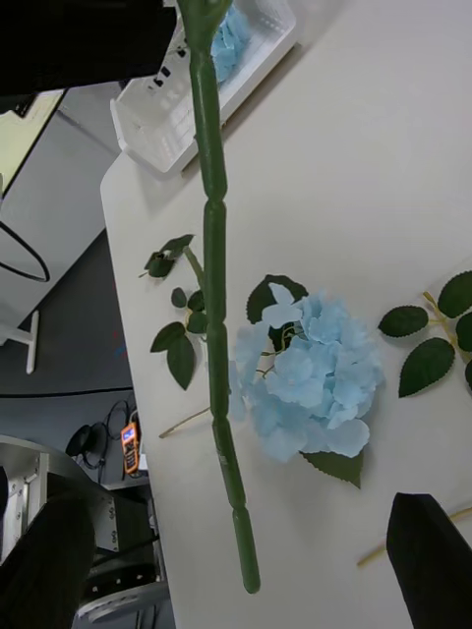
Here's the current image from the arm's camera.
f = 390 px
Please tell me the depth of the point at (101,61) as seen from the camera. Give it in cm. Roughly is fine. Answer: 13 centimetres
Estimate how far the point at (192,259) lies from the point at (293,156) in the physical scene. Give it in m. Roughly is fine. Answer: 0.22 metres
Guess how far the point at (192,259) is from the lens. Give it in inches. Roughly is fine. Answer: 24 inches
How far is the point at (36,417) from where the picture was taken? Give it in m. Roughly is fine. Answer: 2.52 metres
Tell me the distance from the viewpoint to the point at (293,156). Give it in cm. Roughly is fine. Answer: 55 centimetres
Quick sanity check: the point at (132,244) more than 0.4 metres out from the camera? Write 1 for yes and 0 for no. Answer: 1
